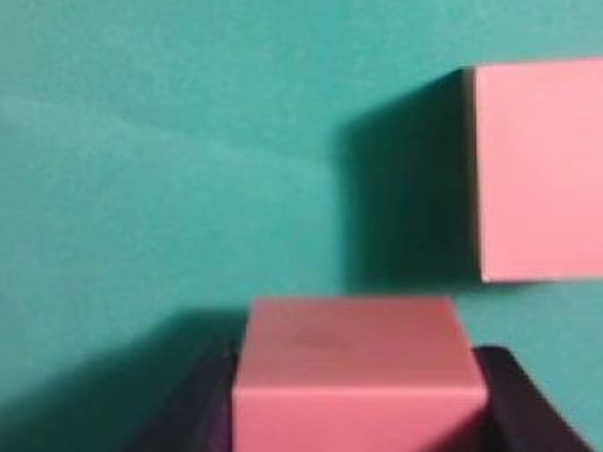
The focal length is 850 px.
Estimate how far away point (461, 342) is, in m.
0.113
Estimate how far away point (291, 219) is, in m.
0.148
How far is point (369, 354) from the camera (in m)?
0.109
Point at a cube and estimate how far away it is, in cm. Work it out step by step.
Pixel: (357, 392)
Edges: (234, 449), (479, 449)
Size in the image = 479 - 234 = 245 px
True size ≈ 2.8 cm
Distance = focal length * true size / size in the image = 850 * 2.8 / 245 = 9.7 cm
